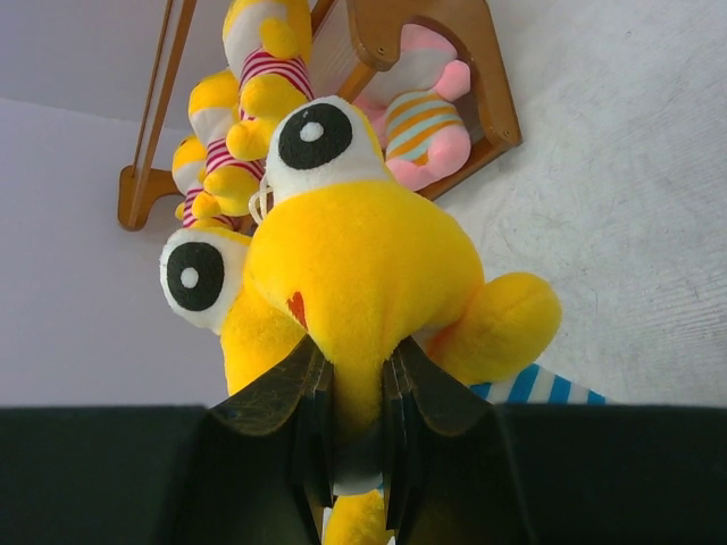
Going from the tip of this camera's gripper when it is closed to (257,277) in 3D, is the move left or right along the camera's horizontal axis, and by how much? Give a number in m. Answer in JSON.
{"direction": "left", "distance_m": 0.028}

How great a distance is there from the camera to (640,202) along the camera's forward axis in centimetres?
32.1

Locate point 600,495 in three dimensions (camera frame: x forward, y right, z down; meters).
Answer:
(0.029, 0.016, 0.015)

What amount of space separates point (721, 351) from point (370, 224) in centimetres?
27.6

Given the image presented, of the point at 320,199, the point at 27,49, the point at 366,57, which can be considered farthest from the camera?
the point at 27,49

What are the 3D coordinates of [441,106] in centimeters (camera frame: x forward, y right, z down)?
(41.7, 7.5, -15.4)

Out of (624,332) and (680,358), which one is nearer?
(680,358)

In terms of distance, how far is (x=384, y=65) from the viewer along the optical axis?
1.151ft

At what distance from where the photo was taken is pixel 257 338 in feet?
0.476

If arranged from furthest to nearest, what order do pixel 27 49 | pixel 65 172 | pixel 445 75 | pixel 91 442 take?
pixel 65 172 → pixel 27 49 → pixel 445 75 → pixel 91 442

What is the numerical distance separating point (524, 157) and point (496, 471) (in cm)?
42.4

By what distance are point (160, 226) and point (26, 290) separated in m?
0.208

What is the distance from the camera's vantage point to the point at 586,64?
0.366 metres

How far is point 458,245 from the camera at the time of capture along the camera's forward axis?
0.417 feet

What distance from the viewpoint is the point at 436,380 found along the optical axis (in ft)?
0.304

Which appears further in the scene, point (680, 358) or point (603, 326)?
point (603, 326)

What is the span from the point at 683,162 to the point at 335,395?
0.315 metres

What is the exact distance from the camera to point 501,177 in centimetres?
43.6

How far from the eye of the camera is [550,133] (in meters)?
0.391

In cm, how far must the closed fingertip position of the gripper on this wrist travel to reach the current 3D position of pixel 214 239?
5.5

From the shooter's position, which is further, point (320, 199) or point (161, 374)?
point (161, 374)

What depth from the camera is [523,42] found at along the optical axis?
16.71 inches

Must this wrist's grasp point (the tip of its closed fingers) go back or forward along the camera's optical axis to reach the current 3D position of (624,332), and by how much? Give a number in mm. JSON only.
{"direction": "forward", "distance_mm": 176}

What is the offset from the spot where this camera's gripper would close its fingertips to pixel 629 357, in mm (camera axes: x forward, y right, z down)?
(171, 197, 43)

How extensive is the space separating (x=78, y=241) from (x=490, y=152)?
605 mm

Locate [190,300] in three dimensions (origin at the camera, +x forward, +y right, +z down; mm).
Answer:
(150, -57, 10)

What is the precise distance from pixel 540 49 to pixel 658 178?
0.174m
